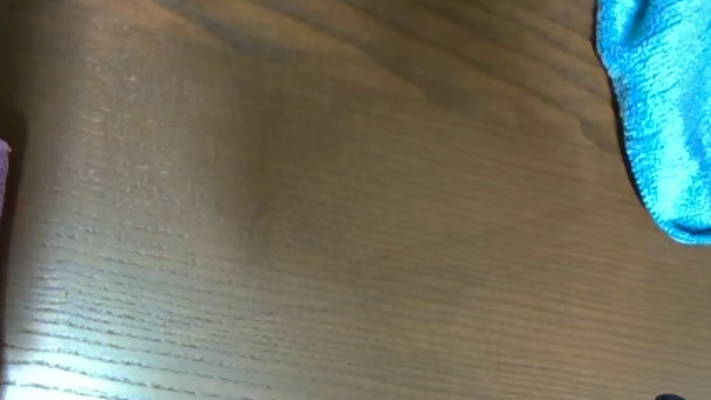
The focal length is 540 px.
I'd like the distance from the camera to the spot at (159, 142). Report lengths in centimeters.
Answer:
21.1cm
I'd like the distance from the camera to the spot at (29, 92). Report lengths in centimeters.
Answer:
20.1cm
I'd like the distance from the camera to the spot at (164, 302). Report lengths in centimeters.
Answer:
21.1cm
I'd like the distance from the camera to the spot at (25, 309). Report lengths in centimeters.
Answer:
20.0cm
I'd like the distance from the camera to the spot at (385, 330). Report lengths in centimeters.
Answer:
23.3cm
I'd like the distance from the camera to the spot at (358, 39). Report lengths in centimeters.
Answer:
23.0cm
